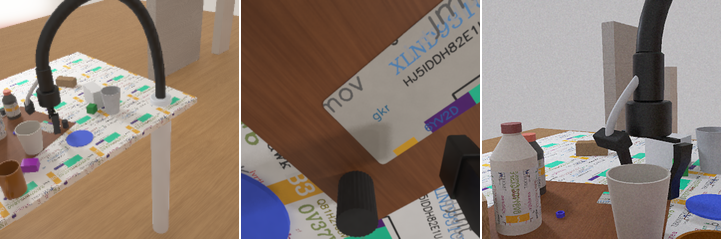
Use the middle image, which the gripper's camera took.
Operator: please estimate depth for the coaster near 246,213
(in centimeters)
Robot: 14.7
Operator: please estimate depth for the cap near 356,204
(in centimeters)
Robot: 11.5
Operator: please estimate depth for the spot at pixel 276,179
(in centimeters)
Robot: 14.0
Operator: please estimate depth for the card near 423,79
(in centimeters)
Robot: 11.3
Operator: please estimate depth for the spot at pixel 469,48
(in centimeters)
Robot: 10.7
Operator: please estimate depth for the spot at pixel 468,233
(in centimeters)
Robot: 17.1
